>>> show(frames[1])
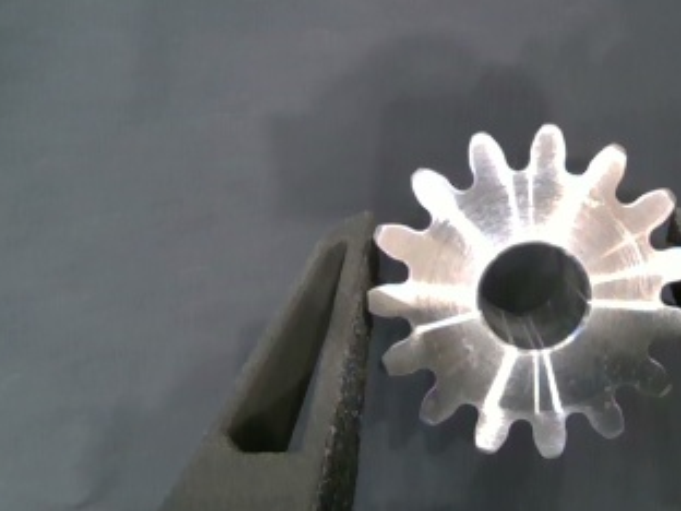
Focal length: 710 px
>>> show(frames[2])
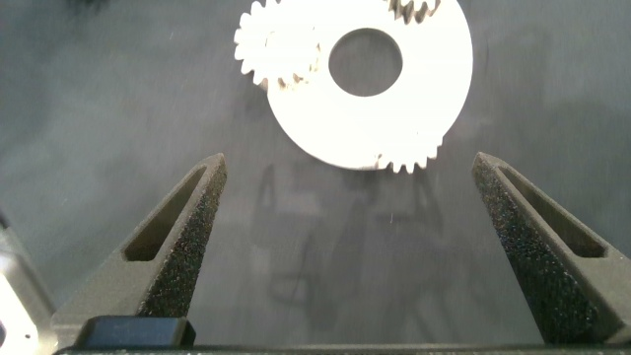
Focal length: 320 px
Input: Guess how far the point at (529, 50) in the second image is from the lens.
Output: 8 in.
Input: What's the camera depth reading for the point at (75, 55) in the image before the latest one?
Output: 6 in.
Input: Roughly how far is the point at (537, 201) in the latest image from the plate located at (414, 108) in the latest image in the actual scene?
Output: 5 in.
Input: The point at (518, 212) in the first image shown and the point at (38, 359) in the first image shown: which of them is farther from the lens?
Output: The point at (38, 359) in the first image shown.
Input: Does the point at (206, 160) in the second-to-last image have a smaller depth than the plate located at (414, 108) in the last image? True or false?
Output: True.
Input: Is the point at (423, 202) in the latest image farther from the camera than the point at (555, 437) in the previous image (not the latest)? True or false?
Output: True.
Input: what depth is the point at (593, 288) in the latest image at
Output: 3 in.
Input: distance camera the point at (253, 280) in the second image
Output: 9 in.
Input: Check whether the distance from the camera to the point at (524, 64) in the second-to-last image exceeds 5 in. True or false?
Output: True.
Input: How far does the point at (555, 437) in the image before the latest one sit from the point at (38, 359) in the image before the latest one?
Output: 5 in.
